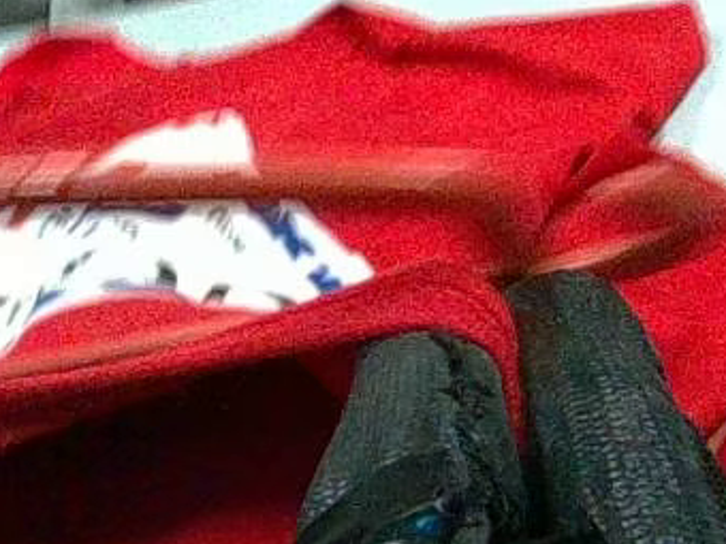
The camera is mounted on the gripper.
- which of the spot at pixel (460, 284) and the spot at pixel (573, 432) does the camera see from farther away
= spot at pixel (460, 284)
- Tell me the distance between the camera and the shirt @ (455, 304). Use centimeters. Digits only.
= 8
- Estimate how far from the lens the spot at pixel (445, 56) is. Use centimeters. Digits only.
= 44
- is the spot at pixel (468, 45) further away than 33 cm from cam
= Yes
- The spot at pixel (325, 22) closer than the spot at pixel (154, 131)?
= No
